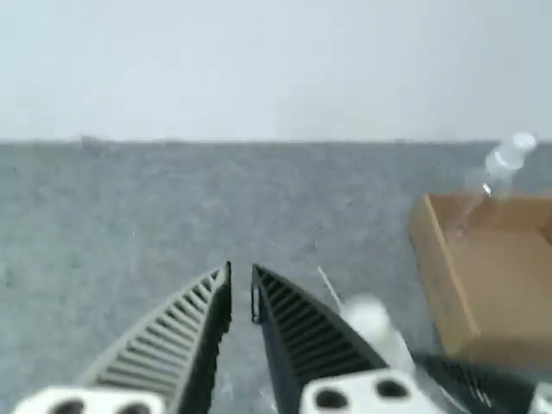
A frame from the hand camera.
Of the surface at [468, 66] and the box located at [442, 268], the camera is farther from the surface at [468, 66].
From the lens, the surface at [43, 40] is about 42.6 cm away.
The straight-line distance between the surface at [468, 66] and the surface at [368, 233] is 25.0 cm.
